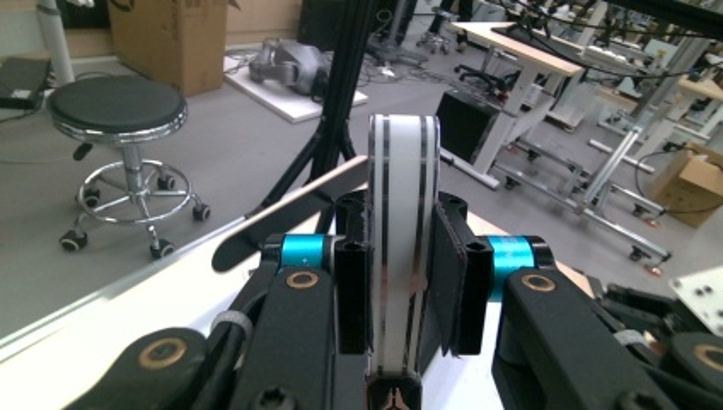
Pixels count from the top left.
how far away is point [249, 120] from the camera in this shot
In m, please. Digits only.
2.01

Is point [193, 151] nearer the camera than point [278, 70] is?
yes

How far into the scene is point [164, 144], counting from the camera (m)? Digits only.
1.65

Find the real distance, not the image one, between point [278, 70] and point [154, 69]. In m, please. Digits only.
0.69

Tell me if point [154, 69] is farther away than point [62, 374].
yes

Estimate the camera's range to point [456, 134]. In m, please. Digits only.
2.07

